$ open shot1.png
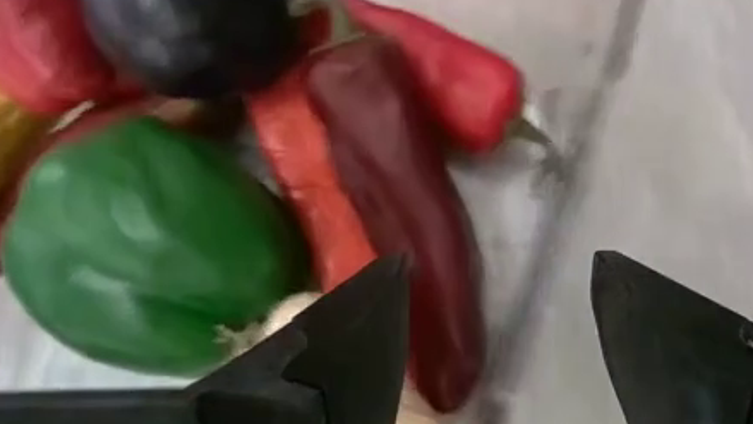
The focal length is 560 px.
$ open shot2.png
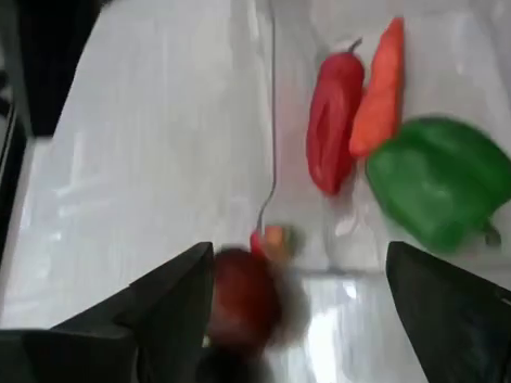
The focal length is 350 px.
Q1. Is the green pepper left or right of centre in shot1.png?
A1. left

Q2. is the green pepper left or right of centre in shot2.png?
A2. right

